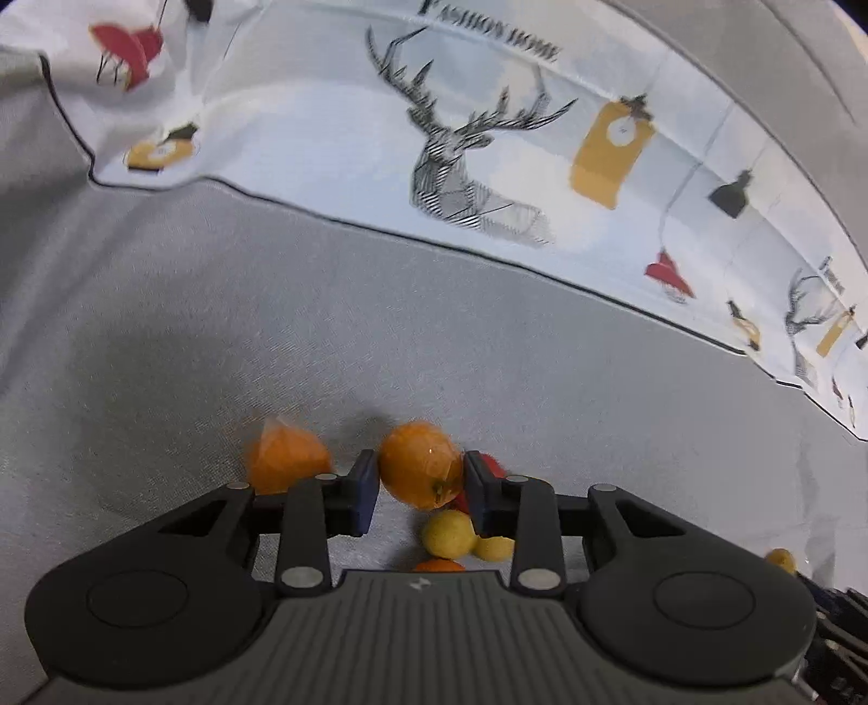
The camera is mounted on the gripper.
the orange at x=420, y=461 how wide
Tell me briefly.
Around 1.2 inches across.

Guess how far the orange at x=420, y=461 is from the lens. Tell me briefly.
Somewhere near 5.6 inches.

